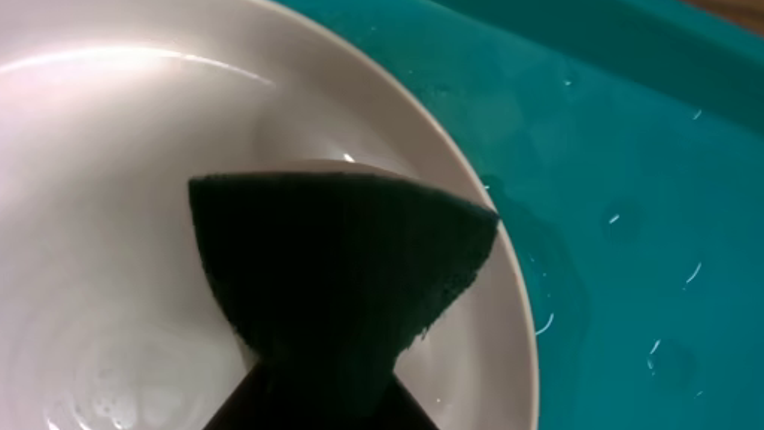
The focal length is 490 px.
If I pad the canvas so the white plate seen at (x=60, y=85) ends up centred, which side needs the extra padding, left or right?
Left.
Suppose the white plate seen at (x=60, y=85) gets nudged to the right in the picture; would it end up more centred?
Yes.
